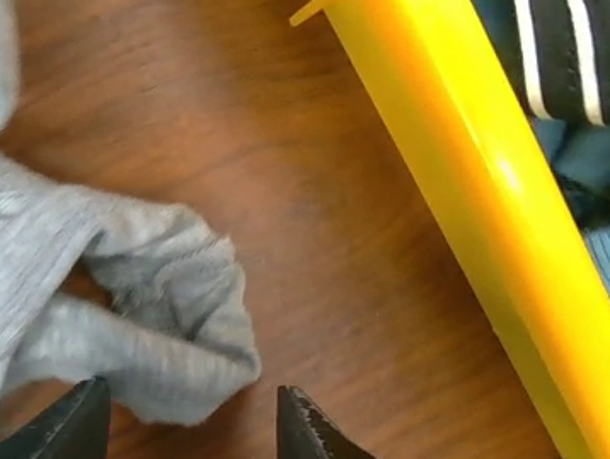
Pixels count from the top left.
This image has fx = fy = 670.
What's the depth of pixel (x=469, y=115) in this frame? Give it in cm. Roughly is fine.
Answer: From the viewpoint of this photo, pixel (x=469, y=115) is 11 cm away.
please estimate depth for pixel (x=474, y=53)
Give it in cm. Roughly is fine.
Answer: The z-distance from the camera to pixel (x=474, y=53) is 11 cm.
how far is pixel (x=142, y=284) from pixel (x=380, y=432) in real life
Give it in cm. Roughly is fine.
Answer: The vector from pixel (x=380, y=432) to pixel (x=142, y=284) has a length of 8 cm.
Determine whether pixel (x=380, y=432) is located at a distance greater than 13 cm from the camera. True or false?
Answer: True
